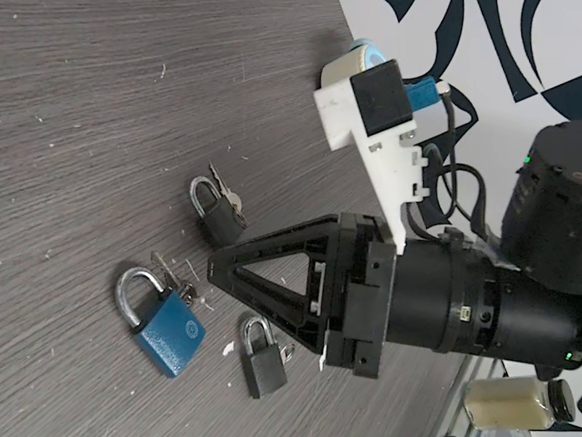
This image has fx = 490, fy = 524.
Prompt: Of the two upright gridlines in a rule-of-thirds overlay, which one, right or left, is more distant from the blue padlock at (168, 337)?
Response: right

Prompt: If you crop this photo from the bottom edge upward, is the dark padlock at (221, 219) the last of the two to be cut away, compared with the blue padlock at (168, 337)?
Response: yes

